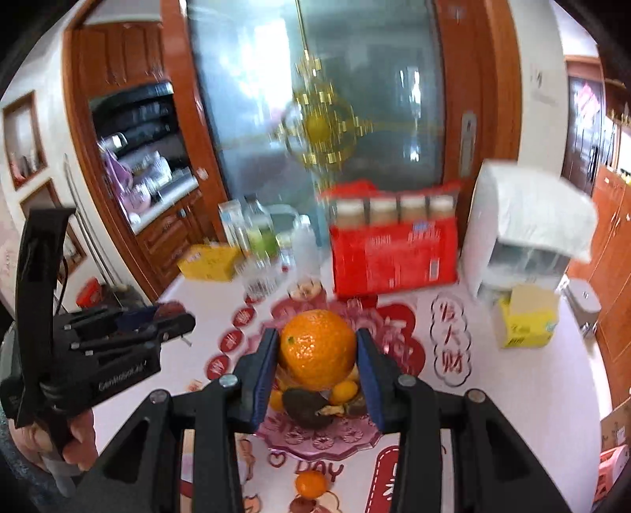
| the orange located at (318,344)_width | 36 mm |
